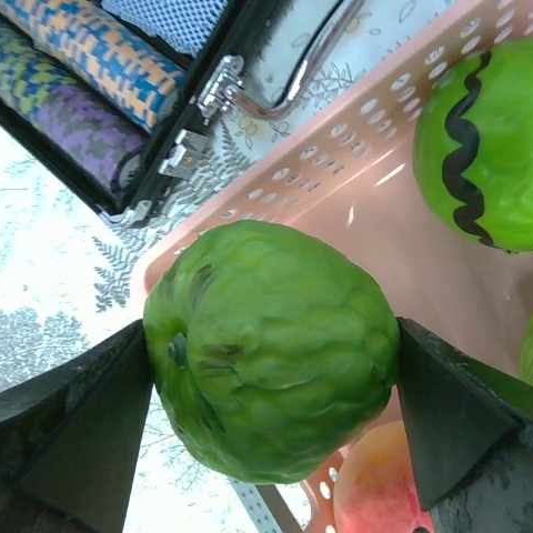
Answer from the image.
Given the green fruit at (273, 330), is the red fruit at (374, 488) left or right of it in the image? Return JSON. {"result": "right"}
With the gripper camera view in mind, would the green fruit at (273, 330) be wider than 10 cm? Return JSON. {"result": false}
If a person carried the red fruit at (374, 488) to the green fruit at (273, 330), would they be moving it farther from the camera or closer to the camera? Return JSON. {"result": "closer"}
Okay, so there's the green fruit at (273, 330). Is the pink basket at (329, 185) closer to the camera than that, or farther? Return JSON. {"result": "farther"}
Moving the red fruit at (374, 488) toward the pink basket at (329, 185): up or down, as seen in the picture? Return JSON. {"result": "up"}
